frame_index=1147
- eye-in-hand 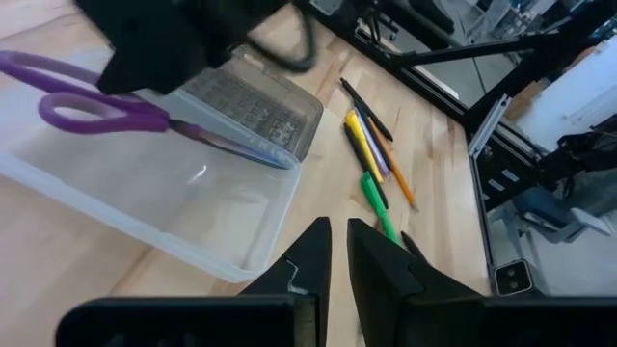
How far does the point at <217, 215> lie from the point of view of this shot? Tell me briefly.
Roughly 27.3 cm from the viewpoint.
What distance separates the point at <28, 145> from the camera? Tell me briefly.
About 23.1 cm from the camera.
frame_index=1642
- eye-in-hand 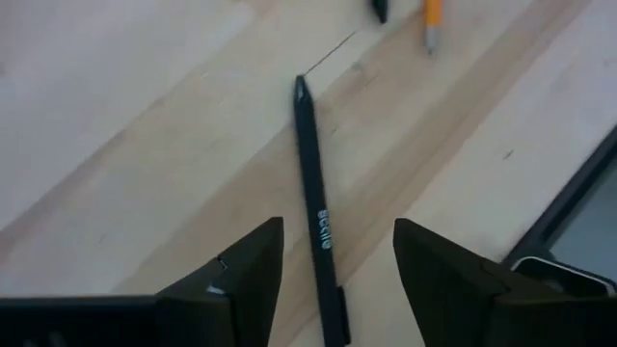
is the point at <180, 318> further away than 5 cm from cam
no
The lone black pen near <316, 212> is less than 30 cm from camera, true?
yes
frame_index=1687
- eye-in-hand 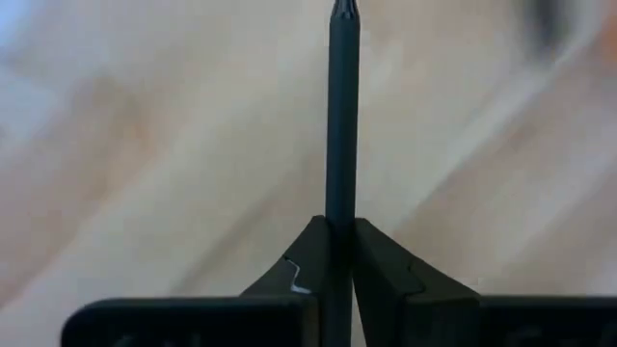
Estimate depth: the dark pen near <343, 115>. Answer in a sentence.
That's 8.8 cm.
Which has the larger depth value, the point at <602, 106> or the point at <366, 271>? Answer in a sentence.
My answer is the point at <602, 106>.
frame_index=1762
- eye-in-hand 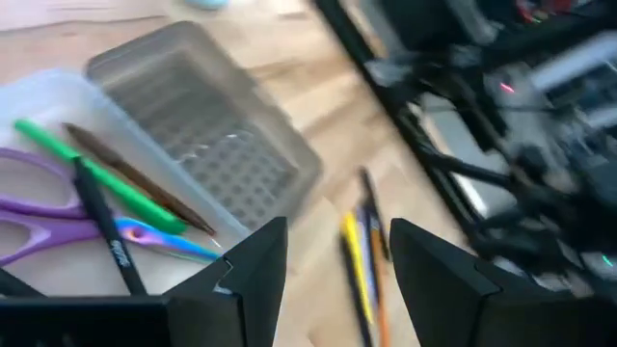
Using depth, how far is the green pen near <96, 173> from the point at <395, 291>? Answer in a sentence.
The distance is about 38.0 cm.
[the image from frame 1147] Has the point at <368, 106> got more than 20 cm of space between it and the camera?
yes
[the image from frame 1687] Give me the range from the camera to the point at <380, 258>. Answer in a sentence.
It's roughly 7.4 cm from the lens.
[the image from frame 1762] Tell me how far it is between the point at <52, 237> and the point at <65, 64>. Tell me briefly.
Close to 14.6 cm.
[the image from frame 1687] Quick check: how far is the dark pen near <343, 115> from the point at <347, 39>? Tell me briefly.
About 2.1 cm.
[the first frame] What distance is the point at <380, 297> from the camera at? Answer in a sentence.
That's 7.0 cm.
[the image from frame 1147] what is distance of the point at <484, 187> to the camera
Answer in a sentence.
It's roughly 80.8 cm from the lens.
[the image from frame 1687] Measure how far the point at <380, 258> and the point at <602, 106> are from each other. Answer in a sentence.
That's roughly 11.9 cm.
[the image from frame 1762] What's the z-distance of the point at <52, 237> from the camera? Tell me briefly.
Maybe 20.6 cm.
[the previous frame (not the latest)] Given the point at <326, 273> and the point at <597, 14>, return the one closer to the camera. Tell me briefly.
The point at <326, 273>, it seems.
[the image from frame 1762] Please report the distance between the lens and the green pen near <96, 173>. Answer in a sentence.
The depth is 23.5 cm.
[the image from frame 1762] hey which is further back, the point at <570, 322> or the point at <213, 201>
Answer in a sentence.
My answer is the point at <213, 201>.
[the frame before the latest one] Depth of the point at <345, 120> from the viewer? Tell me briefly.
Looks like 8.9 cm.
